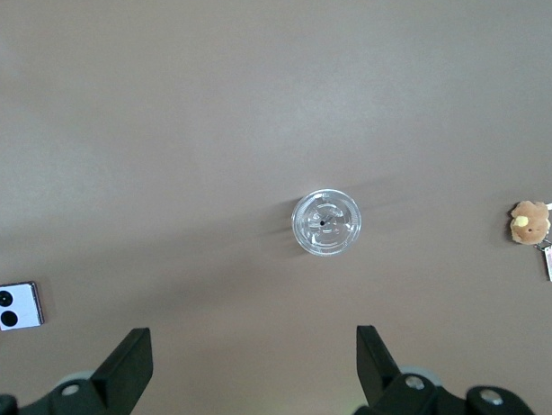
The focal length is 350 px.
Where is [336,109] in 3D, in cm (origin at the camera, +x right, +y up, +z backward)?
(10.7, 17.3, -61.2)

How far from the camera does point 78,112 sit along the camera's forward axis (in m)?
0.62

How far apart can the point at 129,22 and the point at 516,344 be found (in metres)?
0.93

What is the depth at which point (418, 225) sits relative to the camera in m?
0.64

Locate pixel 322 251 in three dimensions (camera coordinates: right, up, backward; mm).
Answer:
(67, -64, -503)

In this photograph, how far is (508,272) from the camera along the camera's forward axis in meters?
0.65

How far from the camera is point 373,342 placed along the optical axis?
13.5cm

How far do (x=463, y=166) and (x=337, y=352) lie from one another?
1.373 feet

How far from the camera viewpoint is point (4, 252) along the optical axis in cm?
65.2

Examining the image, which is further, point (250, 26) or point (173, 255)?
point (173, 255)

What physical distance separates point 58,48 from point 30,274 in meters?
0.42

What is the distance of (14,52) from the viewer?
606mm

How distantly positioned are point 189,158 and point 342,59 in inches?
12.61

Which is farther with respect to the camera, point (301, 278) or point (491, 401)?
point (301, 278)

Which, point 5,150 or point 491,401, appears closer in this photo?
point 491,401

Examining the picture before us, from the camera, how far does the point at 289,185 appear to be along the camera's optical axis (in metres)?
0.63

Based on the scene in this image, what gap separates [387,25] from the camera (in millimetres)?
592
